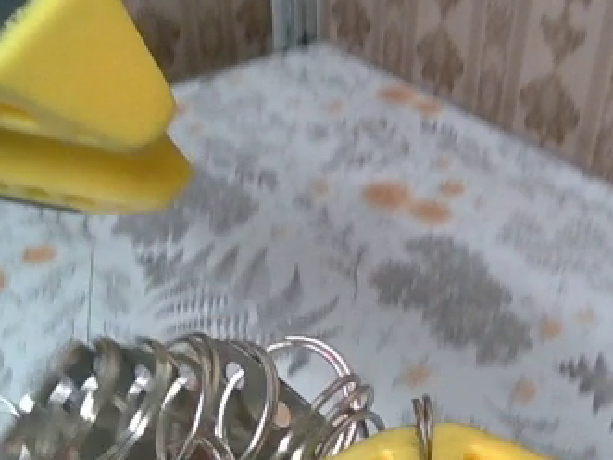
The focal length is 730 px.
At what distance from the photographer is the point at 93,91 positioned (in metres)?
0.153

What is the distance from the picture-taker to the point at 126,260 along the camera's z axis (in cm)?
51.9

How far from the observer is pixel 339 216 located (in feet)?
1.820

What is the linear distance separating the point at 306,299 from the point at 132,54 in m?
0.338

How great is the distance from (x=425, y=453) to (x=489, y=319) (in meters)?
0.393

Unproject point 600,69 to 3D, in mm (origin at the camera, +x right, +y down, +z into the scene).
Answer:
(251, -137, 584)

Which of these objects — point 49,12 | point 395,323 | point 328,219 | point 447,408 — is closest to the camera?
point 49,12

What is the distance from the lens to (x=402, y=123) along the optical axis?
0.673 meters

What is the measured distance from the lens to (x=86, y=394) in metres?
0.152

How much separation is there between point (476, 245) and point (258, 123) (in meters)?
0.255

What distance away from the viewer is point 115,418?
149mm

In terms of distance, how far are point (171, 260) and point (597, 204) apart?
1.080 feet

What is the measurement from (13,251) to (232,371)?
42.2 cm

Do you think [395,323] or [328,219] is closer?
[395,323]

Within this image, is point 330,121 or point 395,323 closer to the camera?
point 395,323

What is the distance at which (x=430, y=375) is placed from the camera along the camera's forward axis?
16.67 inches

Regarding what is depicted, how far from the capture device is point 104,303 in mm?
487

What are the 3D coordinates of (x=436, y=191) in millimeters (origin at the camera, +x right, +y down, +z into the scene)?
(105, -31, 578)

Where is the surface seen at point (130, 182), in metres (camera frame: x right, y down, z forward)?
(-0.048, -0.013, 0.209)

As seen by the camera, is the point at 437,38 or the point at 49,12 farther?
the point at 437,38

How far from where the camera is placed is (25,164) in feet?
0.681

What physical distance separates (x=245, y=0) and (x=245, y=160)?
0.988 ft

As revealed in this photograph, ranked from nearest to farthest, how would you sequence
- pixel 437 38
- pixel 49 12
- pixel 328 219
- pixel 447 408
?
pixel 49 12
pixel 447 408
pixel 328 219
pixel 437 38
